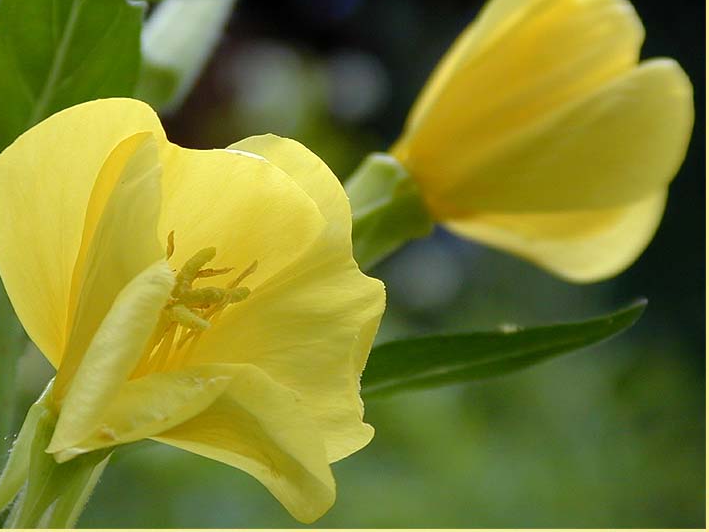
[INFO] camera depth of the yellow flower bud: 22.2 centimetres.
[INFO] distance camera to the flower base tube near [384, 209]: 22.8 centimetres.
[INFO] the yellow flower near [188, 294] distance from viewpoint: 16.2 centimetres.
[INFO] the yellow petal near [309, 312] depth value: 16.5 centimetres.
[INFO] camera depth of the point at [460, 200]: 23.0 centimetres.
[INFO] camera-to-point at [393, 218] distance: 22.8 centimetres.
